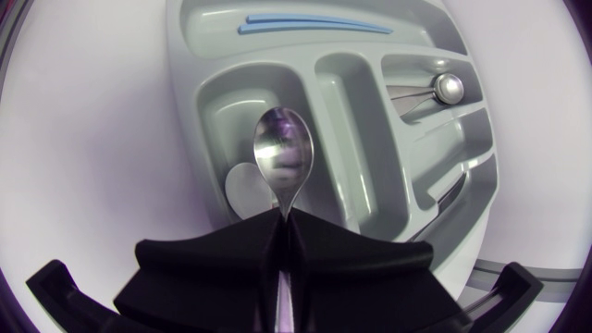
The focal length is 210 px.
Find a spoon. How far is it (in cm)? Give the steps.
Position in the image: (284, 165)
Edge pixels: (269, 110), (299, 191)
Size in the image = sqrt((299 - 269)^2 + (191 - 110)^2) = 86 px
True size ≈ 4.0 cm
Distance = focal length * true size / size in the image = 210 * 4.0 / 86 = 9.8 cm
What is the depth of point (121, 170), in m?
0.107
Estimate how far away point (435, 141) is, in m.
0.209
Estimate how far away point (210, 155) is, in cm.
10.4
